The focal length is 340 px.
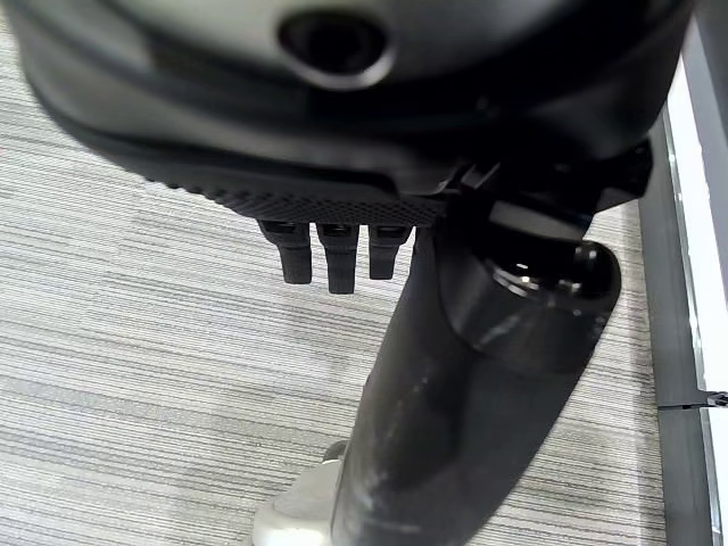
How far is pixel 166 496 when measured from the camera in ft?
1.574

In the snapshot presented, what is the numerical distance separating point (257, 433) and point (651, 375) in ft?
2.189

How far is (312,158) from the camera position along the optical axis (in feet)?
0.221

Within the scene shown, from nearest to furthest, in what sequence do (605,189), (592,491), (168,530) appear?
1. (605,189)
2. (168,530)
3. (592,491)

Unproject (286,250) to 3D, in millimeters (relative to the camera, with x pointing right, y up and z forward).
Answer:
(-43, 16, 155)

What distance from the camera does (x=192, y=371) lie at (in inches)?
20.93

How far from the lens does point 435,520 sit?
0.116 meters

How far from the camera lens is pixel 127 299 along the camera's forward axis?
0.551 metres

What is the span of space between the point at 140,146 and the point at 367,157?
4.2 centimetres

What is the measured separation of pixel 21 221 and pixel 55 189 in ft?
0.241

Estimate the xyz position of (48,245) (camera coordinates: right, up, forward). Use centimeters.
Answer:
(-54.5, 6.7, 55.8)

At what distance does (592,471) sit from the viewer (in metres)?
0.549

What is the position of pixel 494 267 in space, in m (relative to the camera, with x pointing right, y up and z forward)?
(0.028, 0.004, 0.084)

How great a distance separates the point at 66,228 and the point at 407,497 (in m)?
0.722

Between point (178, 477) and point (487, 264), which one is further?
point (178, 477)

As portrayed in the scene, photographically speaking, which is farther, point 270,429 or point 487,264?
point 270,429

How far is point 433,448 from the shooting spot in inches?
4.12

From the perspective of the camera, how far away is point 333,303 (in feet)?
1.935

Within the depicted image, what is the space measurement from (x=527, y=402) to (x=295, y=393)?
49.9cm

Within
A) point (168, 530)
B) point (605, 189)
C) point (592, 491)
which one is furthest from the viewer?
point (592, 491)

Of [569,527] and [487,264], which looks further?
[569,527]

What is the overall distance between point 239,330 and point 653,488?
2.341 ft

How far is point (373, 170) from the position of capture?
70 millimetres
